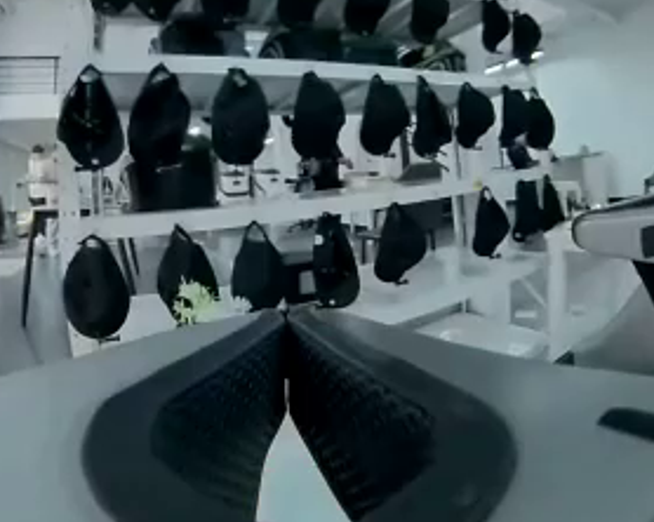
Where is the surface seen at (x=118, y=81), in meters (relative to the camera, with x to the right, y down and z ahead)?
(-0.527, -0.425, 0.716)

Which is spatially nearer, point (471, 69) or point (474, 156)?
point (471, 69)

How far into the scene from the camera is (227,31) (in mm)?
929

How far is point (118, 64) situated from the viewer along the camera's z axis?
2.216ft

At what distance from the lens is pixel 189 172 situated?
978 mm

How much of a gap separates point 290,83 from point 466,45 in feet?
4.194

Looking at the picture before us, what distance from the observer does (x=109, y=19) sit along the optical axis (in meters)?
1.014

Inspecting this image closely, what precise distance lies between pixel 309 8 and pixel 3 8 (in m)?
6.535

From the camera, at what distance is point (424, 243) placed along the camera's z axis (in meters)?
1.118

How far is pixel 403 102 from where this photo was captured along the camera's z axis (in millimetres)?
1006

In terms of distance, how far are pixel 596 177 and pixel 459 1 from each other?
395.3 cm

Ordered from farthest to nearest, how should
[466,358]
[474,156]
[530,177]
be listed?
[474,156] > [530,177] > [466,358]

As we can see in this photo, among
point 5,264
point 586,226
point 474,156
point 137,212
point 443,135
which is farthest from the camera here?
point 5,264

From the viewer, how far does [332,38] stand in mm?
1117

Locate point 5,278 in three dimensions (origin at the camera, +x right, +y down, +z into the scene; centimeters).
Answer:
(-286.4, 39.6, 261.0)

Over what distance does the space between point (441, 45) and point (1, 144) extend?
6.406 meters

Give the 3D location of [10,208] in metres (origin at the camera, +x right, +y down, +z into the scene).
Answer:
(-4.927, -0.451, 4.361)

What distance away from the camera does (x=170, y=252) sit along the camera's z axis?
0.787 metres

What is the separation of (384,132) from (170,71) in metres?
0.653

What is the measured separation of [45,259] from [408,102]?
13.742 feet

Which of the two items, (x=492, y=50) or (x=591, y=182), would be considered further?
(x=591, y=182)

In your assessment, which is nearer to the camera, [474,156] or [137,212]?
[137,212]

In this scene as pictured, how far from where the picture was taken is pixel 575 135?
4304 mm
